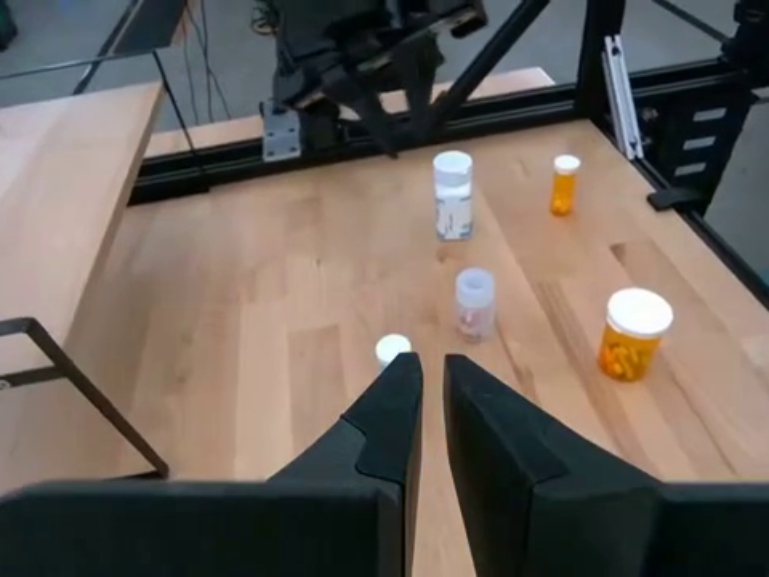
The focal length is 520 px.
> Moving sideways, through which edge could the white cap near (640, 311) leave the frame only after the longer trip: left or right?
Left.
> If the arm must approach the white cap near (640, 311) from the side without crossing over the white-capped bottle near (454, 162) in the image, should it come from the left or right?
Right.
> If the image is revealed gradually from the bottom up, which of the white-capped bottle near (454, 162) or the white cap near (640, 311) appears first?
The white cap.
